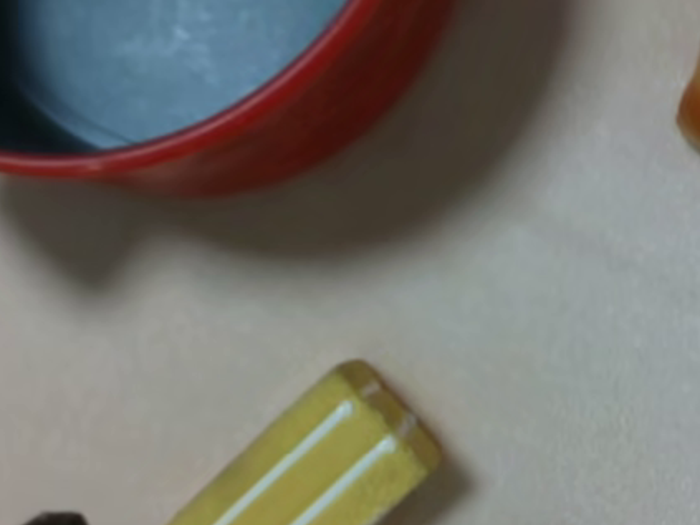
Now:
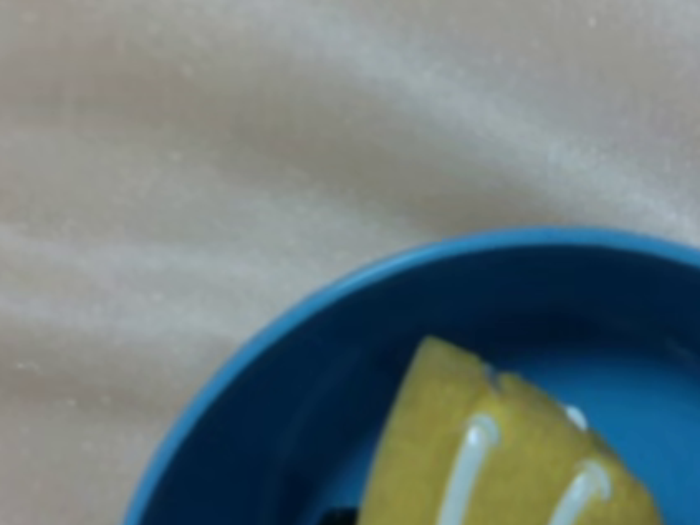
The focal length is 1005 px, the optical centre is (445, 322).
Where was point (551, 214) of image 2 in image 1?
out of view
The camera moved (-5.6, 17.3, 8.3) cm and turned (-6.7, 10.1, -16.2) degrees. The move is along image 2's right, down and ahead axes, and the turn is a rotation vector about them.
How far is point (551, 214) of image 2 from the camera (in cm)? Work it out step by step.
Same point in image 1: out of view, so can't triangulate
Depth: about 17.7 cm
